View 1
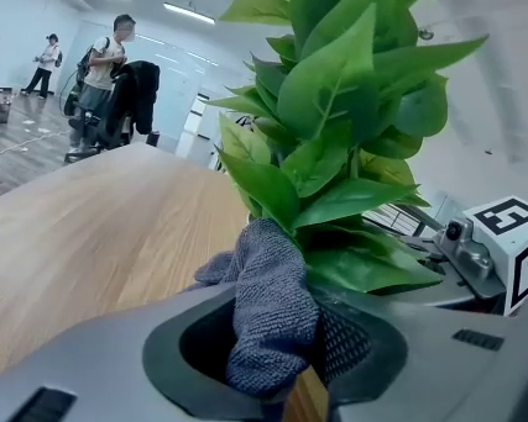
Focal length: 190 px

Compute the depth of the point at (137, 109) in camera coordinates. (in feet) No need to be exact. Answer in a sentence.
It's 4 ft away.
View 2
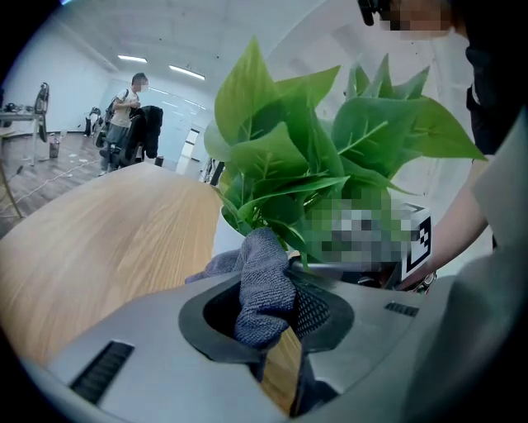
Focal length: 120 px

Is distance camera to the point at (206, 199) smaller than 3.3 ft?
yes
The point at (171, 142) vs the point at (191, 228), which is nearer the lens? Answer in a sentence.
I'd say the point at (191, 228).
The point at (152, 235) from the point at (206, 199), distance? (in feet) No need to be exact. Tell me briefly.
1 ft
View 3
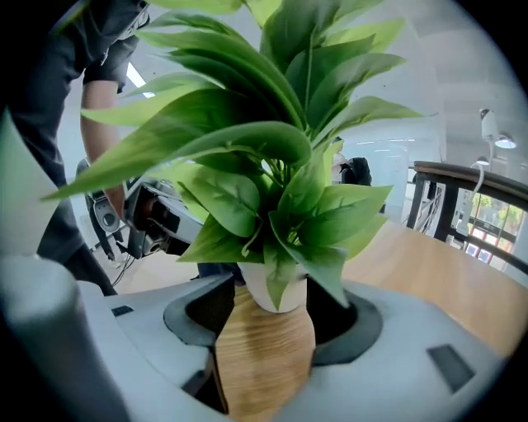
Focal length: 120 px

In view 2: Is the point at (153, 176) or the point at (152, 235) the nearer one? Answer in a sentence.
The point at (152, 235) is in front.
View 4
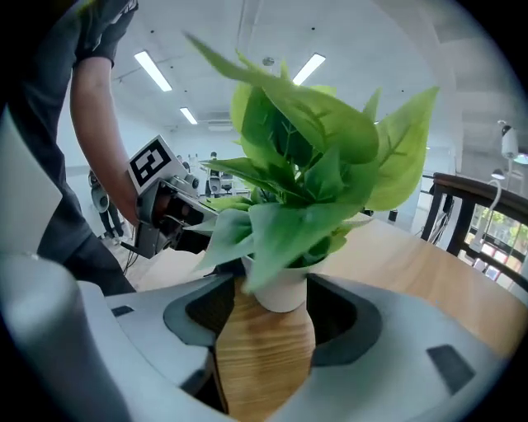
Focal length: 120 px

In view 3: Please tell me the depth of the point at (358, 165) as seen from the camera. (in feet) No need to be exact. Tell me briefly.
Looks like 4 ft.
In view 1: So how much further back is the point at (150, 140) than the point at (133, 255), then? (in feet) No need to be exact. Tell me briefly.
Around 9 ft, I think.
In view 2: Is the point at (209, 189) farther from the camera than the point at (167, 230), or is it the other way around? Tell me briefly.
the point at (209, 189)
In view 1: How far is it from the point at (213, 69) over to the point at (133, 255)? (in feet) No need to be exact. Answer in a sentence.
My estimate is 18 ft.
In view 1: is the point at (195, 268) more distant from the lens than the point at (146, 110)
no
